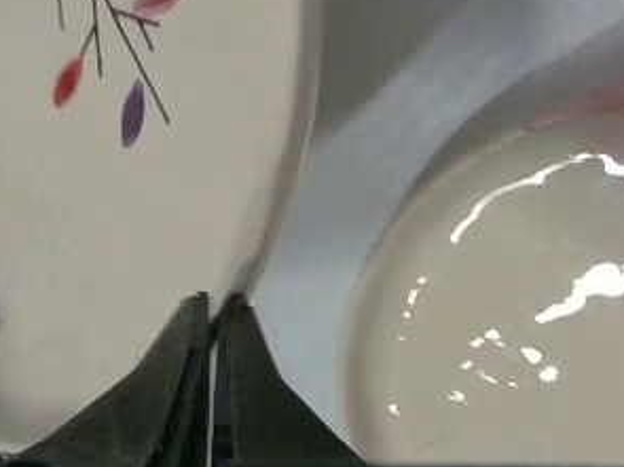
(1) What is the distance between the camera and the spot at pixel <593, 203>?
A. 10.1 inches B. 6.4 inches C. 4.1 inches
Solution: B. 6.4 inches
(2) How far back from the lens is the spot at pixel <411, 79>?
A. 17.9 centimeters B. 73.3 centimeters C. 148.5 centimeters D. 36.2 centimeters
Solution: A. 17.9 centimeters
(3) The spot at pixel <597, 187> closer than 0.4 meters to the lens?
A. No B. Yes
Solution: B. Yes
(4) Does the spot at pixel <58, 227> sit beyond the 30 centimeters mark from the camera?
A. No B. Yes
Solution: A. No
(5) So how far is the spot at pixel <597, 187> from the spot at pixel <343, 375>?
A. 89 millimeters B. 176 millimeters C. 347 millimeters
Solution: A. 89 millimeters
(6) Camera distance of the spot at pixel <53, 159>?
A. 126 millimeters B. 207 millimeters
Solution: B. 207 millimeters
